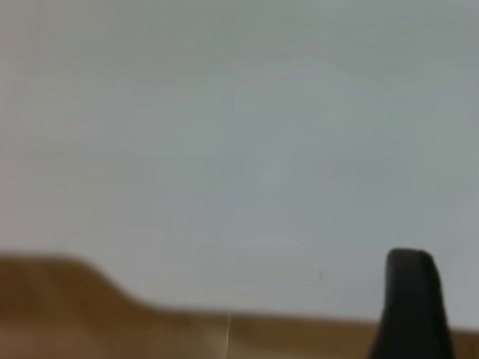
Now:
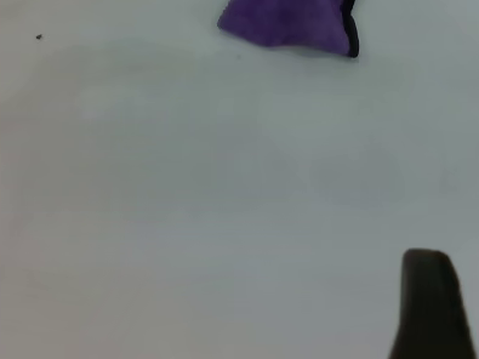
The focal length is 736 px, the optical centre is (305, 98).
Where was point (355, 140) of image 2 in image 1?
[374, 14]
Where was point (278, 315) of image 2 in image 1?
[283, 194]
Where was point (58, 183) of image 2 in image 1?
[57, 44]
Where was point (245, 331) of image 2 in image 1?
[249, 208]
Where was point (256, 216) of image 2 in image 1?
[264, 91]
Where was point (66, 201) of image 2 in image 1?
[65, 64]
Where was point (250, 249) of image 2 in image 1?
[257, 125]
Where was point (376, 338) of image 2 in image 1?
[381, 222]
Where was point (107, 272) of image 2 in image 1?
[109, 140]
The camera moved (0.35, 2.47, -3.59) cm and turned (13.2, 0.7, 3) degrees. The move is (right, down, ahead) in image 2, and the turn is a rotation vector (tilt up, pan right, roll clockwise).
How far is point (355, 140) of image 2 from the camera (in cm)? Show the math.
Match in image 1: (374, 14)
Lens distortion: small
With the camera's turn undone = (374, 14) rotated by (-13.2, -0.7, -3) degrees = (365, 181)
Shift in y = 181 - 140 = 41 px
Pixels from centre = 181 - 98 = 83 px
Depth = (focal length × move down - pixels from centre × move ahead) / shift = (736 × 2.47 - 83 × (-3.59)) / 41 = (1817.92 - (-297.97)) / 41 = 2115.89 / 41 = 51.6 cm
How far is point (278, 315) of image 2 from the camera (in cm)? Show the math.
Match in image 1: (283, 194)
Lens distortion: small
With the camera's turn undone = (283, 194) rotated by (-13.2, -0.7, -3) degrees = (282, 376)
Shift in y = 376 - 315 = 61 px
Pixels from centre = 376 - 98 = 278 px
Depth = (focal length × move down - pixels from centre × move ahead) / shift = (736 × 2.47 - 278 × (-3.59)) / 61 = (1817.92 - (-998.02)) / 61 = 2815.94 / 61 = 46.2 cm
